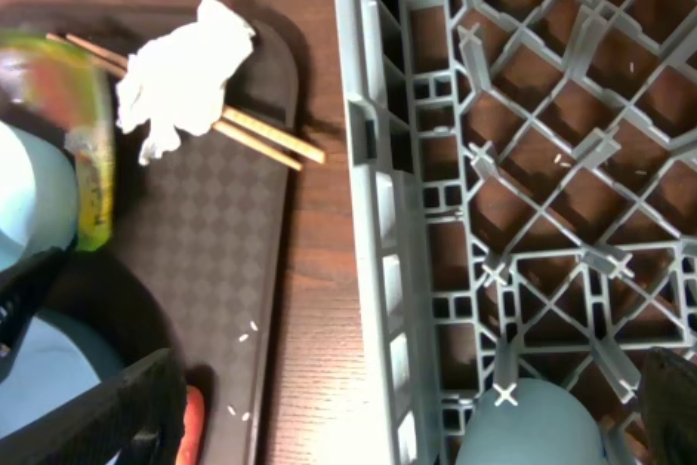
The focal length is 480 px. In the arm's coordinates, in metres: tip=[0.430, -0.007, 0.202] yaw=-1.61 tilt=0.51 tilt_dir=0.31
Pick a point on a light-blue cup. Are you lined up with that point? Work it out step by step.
Light-blue cup: at (533, 440)
Spot straight below the gripper: (482, 289)
Error right in the picture ≈ 0.026 m
Error up in the picture ≈ -0.058 m
Picture right, in the arm's axes = (cos(yaw), sin(yaw)) = (cos(-1.61), sin(-1.61)) = (-0.039, -0.999)
Picture up, in the arm's axes = (-sin(yaw), cos(yaw)) = (0.999, -0.039)
Move = error right × picture right + error up × picture up = 0.026 × (-0.039, -0.999) + (-0.058) × (0.999, -0.039) = (-0.059, -0.024) m
Target = tip + move = (0.430, -0.007) + (-0.059, -0.024) = (0.371, -0.031) m
Length of the move = √((-0.059)² + (-0.024)²) = 0.064 m
Lined up (within 0.02 m)? 0.064 ≥ 0.02, so no
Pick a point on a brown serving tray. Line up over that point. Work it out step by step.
Brown serving tray: at (175, 285)
Spot straight below the gripper: (482, 289)
Error right in the picture ≈ -0.218 m
Error up in the picture ≈ -0.004 m
Picture right, in the arm's axes = (cos(yaw), sin(yaw)) = (cos(-1.61), sin(-1.61)) = (-0.039, -0.999)
Picture up, in the arm's axes = (-sin(yaw), cos(yaw)) = (0.999, -0.039)
Move = error right × picture right + error up × picture up = -0.218 × (-0.039, -0.999) + (-0.004) × (0.999, -0.039) = (0.005, 0.218) m
Target = tip + move = (0.430, -0.007) + (0.005, 0.218) = (0.435, 0.211) m
Length of the move = √(0.005² + 0.218²) = 0.218 m
Lined up before the move (within 0.02 m)? 0.218 ≥ 0.02, so no
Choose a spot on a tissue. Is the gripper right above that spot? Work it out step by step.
Tissue: at (172, 88)
Spot straight below the gripper: (482, 289)
Error right in the picture ≈ -0.203 m
Error up in the picture ≈ 0.129 m
Picture right, in the arm's axes = (cos(yaw), sin(yaw)) = (cos(-1.61), sin(-1.61)) = (-0.039, -0.999)
Picture up, in the arm's axes = (-sin(yaw), cos(yaw)) = (0.999, -0.039)
Move = error right × picture right + error up × picture up = -0.203 × (-0.039, -0.999) + 0.129 × (0.999, -0.039) = (0.137, 0.198) m
Target = tip + move = (0.430, -0.007) + (0.137, 0.198) = (0.567, 0.191) m
Length of the move = √(0.137² + 0.198²) = 0.241 m
Lined up (within 0.02 m)? 0.241 ≥ 0.02, so no
